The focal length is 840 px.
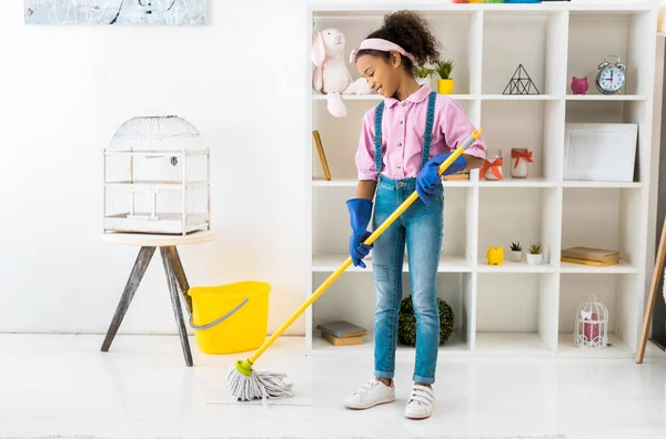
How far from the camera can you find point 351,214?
2.83 metres

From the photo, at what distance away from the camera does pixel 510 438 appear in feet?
8.45

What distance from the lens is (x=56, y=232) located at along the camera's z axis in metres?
3.93

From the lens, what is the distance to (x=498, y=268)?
3.58 metres

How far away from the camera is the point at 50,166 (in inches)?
153

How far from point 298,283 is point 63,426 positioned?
148 centimetres

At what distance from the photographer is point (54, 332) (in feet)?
13.0

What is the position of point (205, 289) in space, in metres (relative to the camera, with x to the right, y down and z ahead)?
(-0.57, 0.31, 3.76)

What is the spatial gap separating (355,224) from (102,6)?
1.79m

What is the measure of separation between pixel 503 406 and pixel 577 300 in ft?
3.80

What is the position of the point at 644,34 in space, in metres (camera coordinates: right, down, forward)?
(1.30, -0.77, 3.52)

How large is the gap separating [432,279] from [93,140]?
6.19ft

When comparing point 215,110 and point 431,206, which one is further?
point 215,110

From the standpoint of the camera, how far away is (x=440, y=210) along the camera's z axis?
9.09ft

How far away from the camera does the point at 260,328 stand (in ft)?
12.0

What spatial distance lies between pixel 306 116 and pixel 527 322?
142cm

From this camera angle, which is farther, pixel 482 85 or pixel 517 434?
pixel 482 85

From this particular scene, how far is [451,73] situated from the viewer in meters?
3.79

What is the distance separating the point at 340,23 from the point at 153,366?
66.3 inches

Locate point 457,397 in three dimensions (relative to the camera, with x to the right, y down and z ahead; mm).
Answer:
(446, 636, 3016)

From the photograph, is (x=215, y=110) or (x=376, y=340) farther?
(x=215, y=110)
